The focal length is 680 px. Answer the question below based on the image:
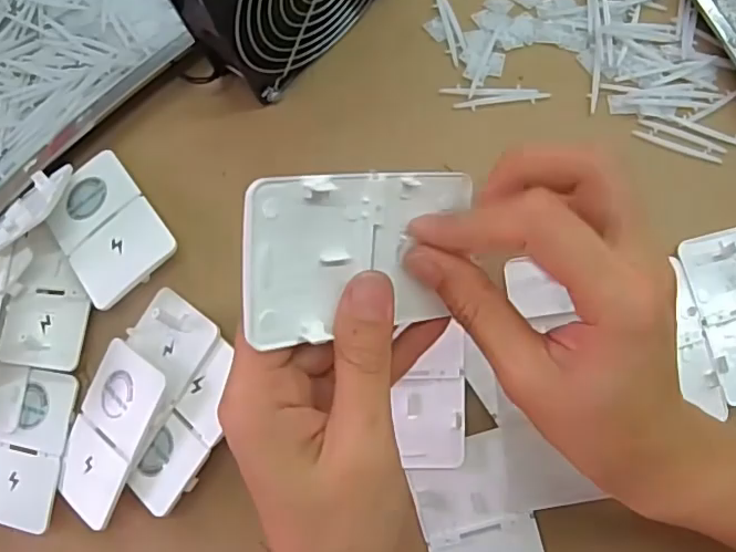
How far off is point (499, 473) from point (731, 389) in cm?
12.5

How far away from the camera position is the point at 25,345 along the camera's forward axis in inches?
13.16

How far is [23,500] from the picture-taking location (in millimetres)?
308

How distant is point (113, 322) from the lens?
0.34 metres

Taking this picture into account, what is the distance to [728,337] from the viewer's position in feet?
1.00

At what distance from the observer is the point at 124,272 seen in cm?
32.8

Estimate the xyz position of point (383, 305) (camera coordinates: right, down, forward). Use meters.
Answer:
(0.005, 0.009, 0.219)

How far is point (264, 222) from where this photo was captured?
19.7cm

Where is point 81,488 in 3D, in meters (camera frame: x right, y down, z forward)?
(-0.145, 0.101, 0.306)

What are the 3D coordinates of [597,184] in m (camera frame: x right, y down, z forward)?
(0.073, -0.031, 0.209)

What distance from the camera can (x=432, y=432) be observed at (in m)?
0.31

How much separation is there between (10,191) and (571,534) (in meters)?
0.35

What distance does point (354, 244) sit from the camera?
21.9 cm

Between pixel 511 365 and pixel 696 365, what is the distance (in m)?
0.14

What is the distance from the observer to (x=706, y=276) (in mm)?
315
